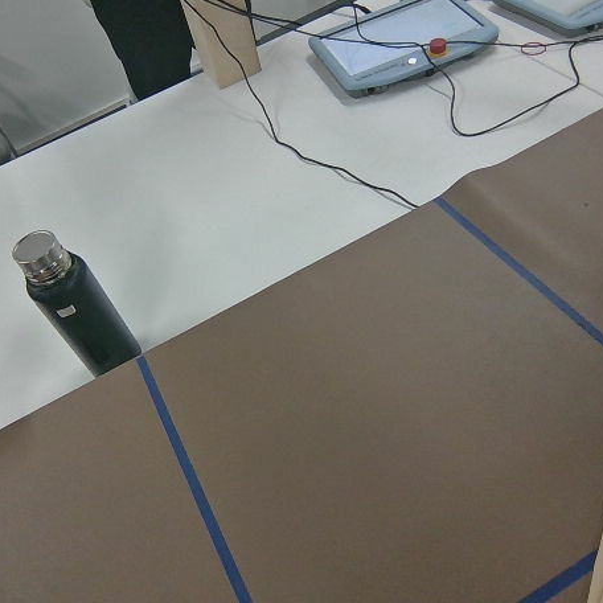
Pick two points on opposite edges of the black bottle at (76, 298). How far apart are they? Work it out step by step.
Actual size ≈ 6.5 cm
Endpoints: (47, 318), (98, 284)
Size in pixels = √((98 - 47)² + (318 - 284)²) = 61 px
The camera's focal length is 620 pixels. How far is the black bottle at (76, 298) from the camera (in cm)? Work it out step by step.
Depth = focal length × actual size / size in pixels = 620 × 6.5 / 61 = 66.1 cm
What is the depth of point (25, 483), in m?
0.614
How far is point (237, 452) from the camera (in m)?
0.589
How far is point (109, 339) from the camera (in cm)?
72.9
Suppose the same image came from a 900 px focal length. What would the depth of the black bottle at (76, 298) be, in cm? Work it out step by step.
Depth = focal length × actual size / size in pixels = 900 × 6.5 / 61 = 95.9 cm
